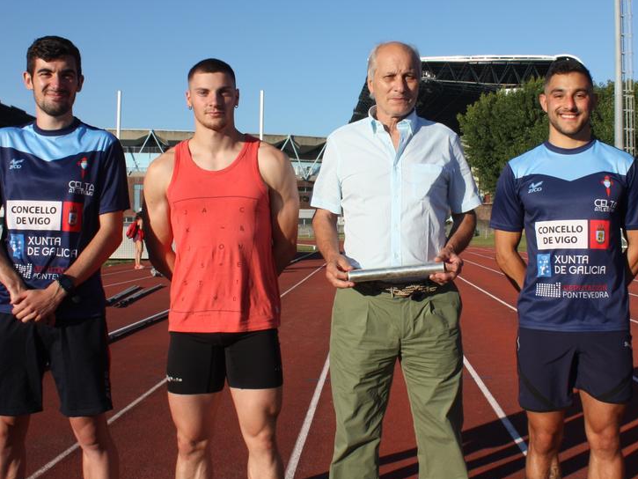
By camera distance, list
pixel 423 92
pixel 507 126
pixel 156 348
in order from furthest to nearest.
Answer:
pixel 423 92
pixel 507 126
pixel 156 348

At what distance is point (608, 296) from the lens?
9.05 feet

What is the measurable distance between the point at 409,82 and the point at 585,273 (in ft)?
3.50

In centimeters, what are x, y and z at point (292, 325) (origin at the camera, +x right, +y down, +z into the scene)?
(-36, 120, 994)

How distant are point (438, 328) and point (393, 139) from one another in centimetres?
81

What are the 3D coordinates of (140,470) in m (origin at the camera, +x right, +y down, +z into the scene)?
(-1.00, 1.31, 4.09)

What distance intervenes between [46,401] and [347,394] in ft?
12.1

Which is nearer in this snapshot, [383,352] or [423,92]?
[383,352]

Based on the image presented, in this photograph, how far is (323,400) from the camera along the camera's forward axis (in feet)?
18.6

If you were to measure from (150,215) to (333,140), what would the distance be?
851 mm

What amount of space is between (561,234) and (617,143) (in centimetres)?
2204

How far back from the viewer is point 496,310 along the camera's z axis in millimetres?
11582

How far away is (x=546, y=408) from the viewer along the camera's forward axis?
280 centimetres

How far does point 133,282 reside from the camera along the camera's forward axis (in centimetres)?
1755

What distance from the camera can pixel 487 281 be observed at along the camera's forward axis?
17.2 meters

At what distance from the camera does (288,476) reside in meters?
3.97

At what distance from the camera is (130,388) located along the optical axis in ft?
20.3

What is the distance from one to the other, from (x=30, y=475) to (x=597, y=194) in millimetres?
3325

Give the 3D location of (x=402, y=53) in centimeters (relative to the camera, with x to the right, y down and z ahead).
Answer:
(35, -77, 287)

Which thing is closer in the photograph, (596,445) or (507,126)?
(596,445)

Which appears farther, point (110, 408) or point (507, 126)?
point (507, 126)

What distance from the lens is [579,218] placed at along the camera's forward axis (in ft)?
9.10

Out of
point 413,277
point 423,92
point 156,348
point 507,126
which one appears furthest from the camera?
point 423,92
